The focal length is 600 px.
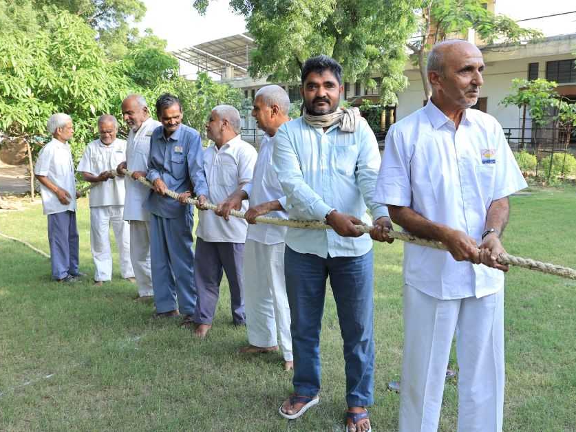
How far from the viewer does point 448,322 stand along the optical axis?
2.47m

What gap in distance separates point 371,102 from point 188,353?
26.2 metres

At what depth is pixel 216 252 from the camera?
472cm

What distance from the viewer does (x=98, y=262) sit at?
6215mm

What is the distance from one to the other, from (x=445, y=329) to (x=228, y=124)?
2619mm

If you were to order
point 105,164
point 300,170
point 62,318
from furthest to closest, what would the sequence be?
point 105,164 > point 62,318 > point 300,170

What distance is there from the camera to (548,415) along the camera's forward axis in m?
3.29

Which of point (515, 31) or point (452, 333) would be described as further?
point (515, 31)

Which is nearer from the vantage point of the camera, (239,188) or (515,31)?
(239,188)

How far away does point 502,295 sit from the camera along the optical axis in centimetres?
256

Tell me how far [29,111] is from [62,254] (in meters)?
5.68

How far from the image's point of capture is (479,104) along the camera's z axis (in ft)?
82.7

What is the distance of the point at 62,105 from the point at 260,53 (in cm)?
614

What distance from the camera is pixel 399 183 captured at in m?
2.47

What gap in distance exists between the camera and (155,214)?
5.00 meters

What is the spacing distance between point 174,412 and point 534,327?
2.81 meters

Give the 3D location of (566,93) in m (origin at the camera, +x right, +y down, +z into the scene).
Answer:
(9.83, -4.33, 21.72)

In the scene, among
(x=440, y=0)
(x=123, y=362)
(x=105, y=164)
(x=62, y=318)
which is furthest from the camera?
(x=440, y=0)

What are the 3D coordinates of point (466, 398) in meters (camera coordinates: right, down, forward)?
(0.74, 0.75, 2.51)

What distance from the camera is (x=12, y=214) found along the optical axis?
426 inches

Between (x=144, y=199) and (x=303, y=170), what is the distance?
8.19ft

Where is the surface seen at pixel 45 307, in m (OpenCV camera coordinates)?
(-2.16, 0.82, 5.26)

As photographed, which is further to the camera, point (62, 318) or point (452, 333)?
point (62, 318)
